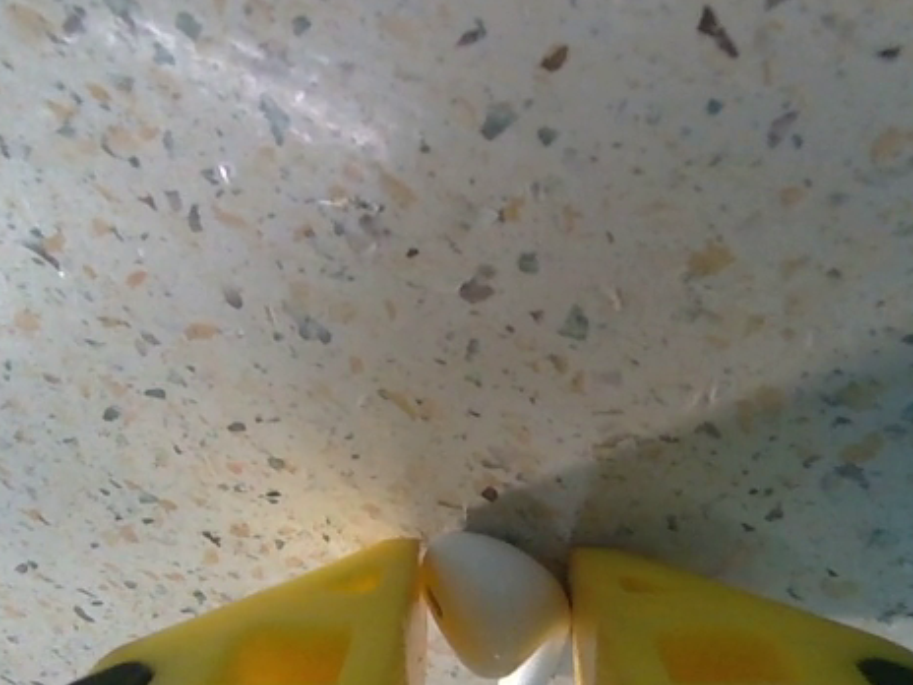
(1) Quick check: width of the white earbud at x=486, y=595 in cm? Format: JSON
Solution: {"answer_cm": 1.4}
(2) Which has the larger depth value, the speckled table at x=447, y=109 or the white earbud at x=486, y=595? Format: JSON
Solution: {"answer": "white earbud"}
